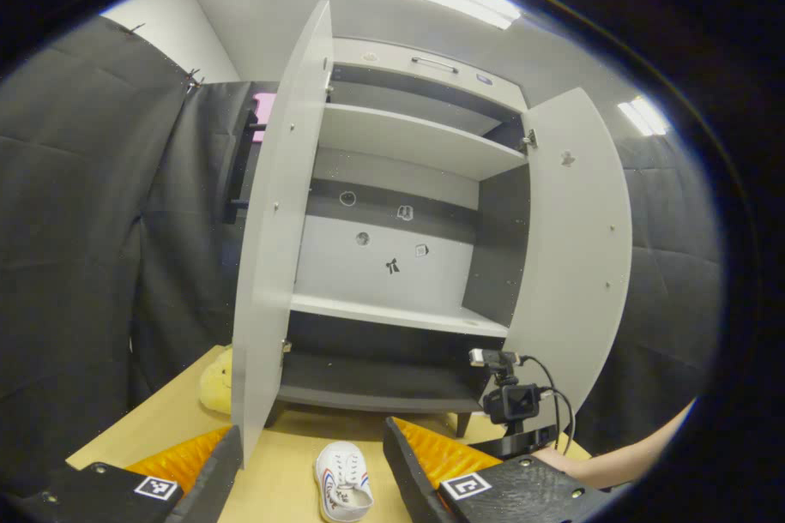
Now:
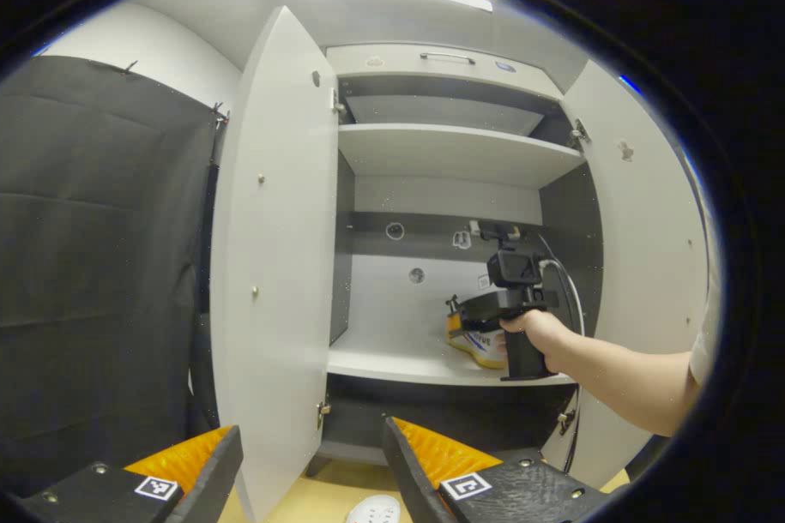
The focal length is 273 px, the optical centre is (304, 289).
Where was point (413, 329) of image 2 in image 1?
[359, 281]
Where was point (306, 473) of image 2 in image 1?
[260, 420]
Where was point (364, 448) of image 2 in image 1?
[319, 392]
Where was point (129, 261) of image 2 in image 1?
[83, 211]
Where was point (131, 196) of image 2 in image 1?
[96, 146]
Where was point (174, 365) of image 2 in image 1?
[117, 321]
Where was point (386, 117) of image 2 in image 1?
[359, 102]
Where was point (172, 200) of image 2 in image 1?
[134, 152]
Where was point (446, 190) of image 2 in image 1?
[398, 171]
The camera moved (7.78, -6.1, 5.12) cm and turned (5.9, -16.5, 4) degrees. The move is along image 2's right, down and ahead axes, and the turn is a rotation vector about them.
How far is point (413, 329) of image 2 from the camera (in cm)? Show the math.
Match in image 1: (359, 281)
Lens distortion: too large to triangulate
Depth by eye ≈ 56.4 cm
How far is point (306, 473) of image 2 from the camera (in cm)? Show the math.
Match in image 1: (260, 420)
Lens distortion: too large to triangulate
Depth by eye ≈ 48.1 cm
